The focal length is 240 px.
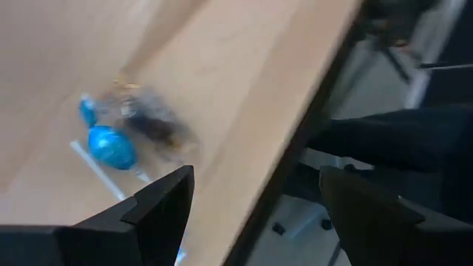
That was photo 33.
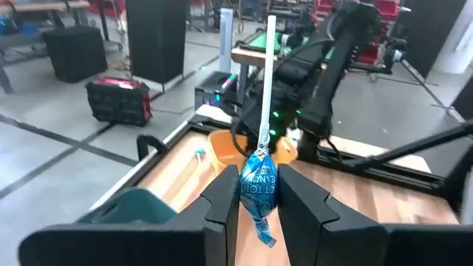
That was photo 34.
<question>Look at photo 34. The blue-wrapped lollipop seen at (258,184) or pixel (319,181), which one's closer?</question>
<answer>The blue-wrapped lollipop seen at (258,184).</answer>
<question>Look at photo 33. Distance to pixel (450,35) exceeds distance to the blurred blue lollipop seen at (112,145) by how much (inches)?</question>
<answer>51.4 inches.</answer>
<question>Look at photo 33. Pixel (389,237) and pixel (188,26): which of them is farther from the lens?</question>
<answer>Pixel (188,26).</answer>
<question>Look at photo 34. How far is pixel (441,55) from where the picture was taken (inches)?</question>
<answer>147.9 inches.</answer>
